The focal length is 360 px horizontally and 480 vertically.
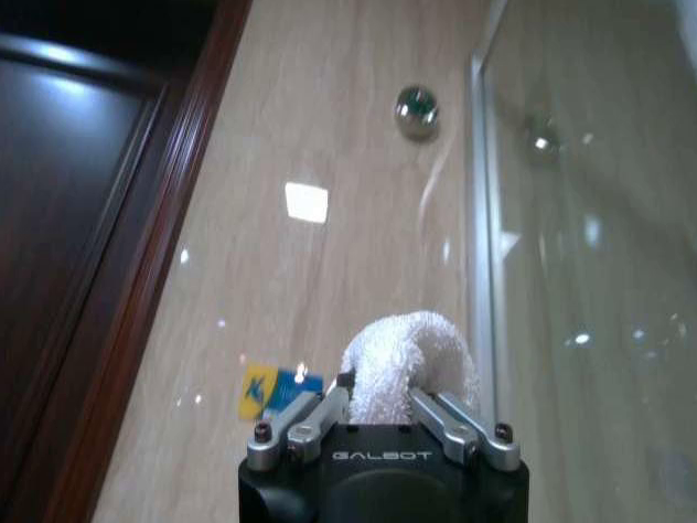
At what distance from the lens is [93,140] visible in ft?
2.559

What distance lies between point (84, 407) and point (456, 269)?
57.8 centimetres

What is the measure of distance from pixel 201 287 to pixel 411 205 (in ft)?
1.233

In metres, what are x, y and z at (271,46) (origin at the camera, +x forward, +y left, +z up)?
(0.785, 0.166, 0.351)

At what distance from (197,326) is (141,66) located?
0.581 meters

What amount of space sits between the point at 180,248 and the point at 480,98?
0.614 m

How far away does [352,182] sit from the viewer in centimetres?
66.6

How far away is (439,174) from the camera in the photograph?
68.5cm

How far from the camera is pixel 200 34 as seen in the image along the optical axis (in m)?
0.868

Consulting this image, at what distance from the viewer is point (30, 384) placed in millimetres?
595

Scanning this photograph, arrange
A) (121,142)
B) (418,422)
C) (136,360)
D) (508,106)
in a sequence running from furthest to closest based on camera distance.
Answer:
(121,142) > (508,106) > (136,360) > (418,422)

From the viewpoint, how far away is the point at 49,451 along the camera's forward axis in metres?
0.560

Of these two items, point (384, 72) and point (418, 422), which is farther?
point (384, 72)

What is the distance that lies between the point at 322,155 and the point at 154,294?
1.118 ft

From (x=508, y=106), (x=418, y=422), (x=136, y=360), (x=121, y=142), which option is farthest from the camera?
(x=121, y=142)

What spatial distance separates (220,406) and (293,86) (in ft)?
1.619

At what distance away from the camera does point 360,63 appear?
0.786 metres

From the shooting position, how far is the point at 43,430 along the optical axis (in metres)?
0.571

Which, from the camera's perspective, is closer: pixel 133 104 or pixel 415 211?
pixel 415 211

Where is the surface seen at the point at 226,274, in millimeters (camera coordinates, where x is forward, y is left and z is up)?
(585, 197, -15)

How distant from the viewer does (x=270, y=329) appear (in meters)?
0.552

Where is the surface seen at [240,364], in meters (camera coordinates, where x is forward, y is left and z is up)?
(0.531, 0.158, -0.114)

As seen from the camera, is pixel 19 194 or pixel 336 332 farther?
pixel 19 194
